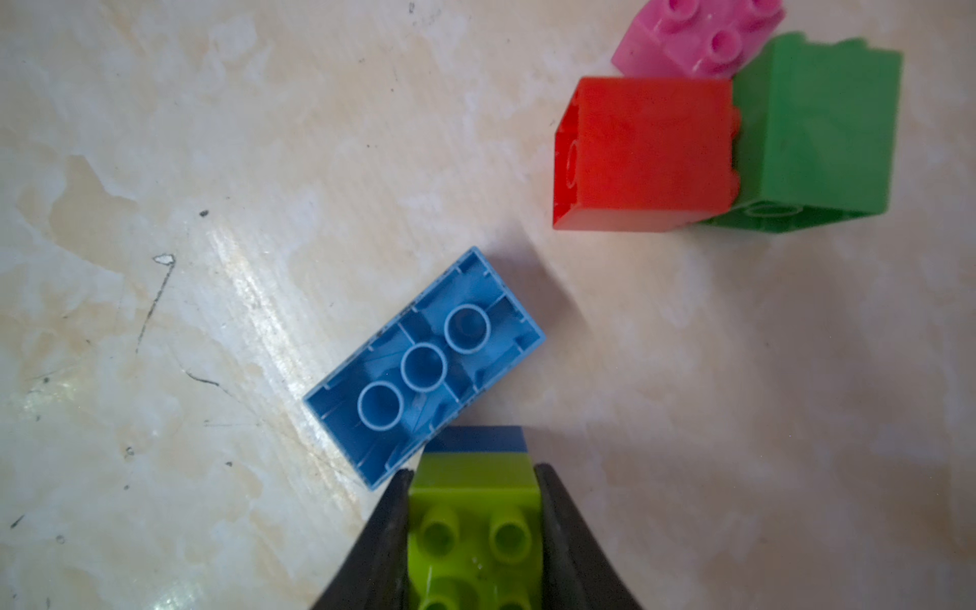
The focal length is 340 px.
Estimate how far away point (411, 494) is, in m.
0.081
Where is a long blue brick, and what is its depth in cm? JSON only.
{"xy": [422, 365], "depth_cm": 9.7}
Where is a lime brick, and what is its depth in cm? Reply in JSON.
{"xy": [476, 538], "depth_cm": 7.9}
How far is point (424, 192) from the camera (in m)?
0.117
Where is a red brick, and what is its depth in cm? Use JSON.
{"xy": [645, 152], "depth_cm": 8.5}
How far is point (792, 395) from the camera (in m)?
0.114
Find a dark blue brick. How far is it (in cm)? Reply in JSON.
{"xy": [476, 439], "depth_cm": 10.8}
